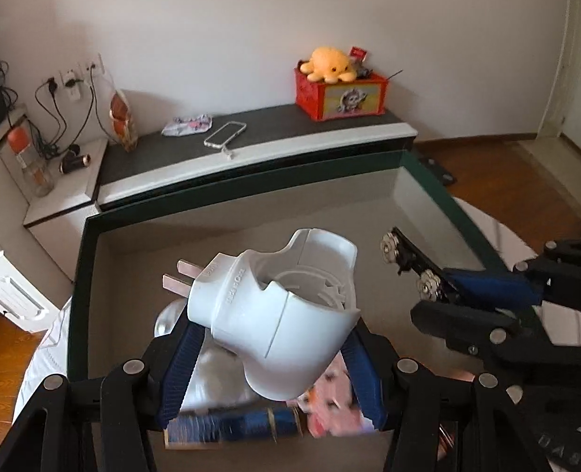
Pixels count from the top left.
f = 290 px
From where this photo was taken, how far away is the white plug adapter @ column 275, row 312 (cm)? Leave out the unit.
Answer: 8.1
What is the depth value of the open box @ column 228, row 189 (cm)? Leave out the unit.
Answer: 20.9
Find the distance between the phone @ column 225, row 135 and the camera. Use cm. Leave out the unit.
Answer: 93.4
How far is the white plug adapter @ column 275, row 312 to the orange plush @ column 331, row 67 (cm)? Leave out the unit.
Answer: 101.3
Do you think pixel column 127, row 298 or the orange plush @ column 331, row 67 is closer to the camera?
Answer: pixel column 127, row 298
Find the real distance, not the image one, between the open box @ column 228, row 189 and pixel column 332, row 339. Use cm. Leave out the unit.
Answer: 15.2
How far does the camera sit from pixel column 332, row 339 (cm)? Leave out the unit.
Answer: 8.5
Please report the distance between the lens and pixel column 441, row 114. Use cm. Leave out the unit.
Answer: 146.8
